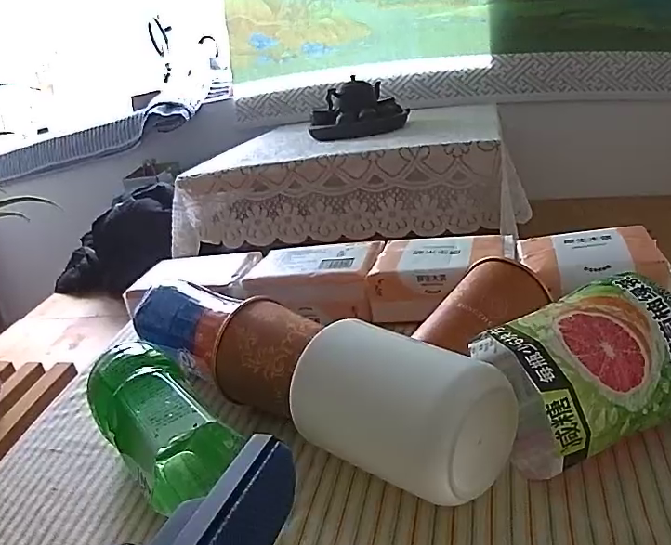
hey which is further back, point (x=243, y=389) or point (x=170, y=472) As for point (x=243, y=389) and point (x=170, y=472), the farther away is point (x=243, y=389).
If I'm looking through this camera, how far away is point (x=487, y=79)? From where the picture was taken, point (x=487, y=79) is about 1.630m away.
So how far away from us is point (x=185, y=76) in this picture? Measured from the camera, point (x=185, y=76) is 2.568m away.
How much distance separates the camera from point (x=323, y=409)? In this image, the depth of point (x=323, y=409) is roughly 0.276m.
How far is it from point (x=45, y=232) over to point (x=323, y=409)? A straight line from point (x=45, y=232) to point (x=323, y=409) would be 2.359m long.
Looking at this photo, what's the depth of point (x=439, y=245)? By my estimate, point (x=439, y=245) is 0.464m from the camera.
